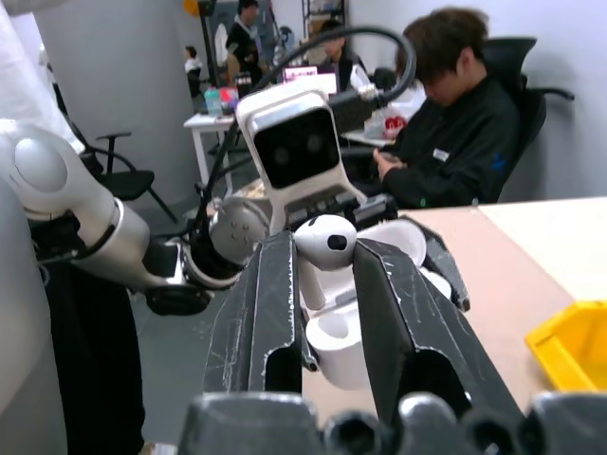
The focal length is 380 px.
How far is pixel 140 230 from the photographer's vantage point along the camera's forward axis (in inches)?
13.24

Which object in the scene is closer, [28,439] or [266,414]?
[266,414]

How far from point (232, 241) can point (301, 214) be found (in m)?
0.132

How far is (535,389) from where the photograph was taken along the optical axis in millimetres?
324

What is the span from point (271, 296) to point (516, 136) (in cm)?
104.7

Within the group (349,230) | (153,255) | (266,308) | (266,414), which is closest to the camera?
(266,414)

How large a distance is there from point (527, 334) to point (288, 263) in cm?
40.2

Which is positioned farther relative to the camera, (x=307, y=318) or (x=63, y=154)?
(x=63, y=154)

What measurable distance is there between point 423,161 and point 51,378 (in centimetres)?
97.0

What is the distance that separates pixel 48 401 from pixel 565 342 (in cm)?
46.0

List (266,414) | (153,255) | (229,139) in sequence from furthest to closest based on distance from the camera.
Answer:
(153,255) → (229,139) → (266,414)

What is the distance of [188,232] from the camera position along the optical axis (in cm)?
35.0

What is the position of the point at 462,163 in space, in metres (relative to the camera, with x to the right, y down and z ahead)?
(0.402, -0.152, 0.911)

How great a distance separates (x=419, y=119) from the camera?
1.165m

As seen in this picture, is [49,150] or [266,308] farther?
[49,150]

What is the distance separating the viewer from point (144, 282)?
1.136 ft

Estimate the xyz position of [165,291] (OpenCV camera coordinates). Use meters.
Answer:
(-0.124, 0.062, 0.348)

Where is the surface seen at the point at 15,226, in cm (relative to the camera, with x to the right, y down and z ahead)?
(-18.2, 0.0, 23.8)

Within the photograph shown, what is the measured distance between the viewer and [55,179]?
25.8 cm

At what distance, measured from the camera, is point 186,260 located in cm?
34.3

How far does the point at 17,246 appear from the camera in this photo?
24.1 centimetres

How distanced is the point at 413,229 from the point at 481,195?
821mm

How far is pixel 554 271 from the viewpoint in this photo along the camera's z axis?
0.492 metres
